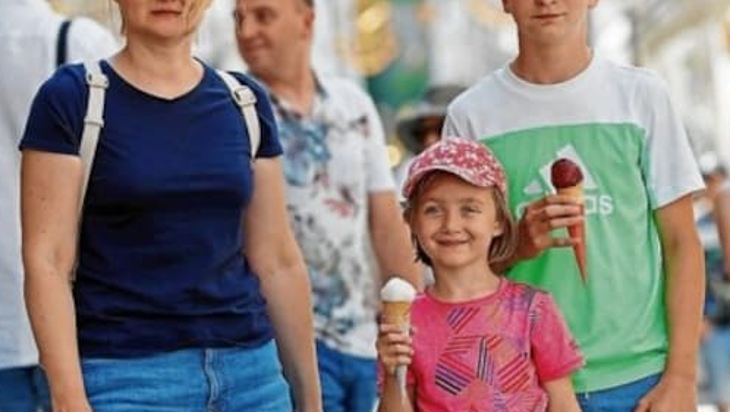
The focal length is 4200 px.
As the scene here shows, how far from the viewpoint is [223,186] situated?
27.2 ft

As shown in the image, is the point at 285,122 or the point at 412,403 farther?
the point at 285,122

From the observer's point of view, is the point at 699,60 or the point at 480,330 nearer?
the point at 480,330

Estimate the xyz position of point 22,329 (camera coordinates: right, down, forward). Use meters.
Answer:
(-0.91, 0.33, 11.12)

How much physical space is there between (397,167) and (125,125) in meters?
11.9

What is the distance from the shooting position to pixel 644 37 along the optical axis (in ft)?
195

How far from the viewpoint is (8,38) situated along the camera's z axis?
1136 centimetres

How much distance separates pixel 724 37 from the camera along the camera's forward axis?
50048mm

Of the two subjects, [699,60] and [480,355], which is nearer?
[480,355]

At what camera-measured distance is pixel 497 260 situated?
28.5ft

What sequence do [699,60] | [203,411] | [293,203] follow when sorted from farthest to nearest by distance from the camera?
[699,60] > [293,203] > [203,411]

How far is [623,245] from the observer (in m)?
8.65

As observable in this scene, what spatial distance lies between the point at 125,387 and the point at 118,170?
42cm

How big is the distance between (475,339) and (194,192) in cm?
64

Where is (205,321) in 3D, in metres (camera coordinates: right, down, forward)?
(-0.31, 0.23, 8.21)

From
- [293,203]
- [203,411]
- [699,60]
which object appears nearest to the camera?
[203,411]

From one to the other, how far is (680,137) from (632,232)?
222mm

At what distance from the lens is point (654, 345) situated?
8.62 m

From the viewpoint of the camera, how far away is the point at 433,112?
660 inches

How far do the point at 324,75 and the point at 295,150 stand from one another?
62 centimetres

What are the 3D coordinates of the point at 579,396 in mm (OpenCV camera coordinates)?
(439, 390, 8579)

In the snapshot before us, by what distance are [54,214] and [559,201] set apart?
992 mm

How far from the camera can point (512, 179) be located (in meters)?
8.79
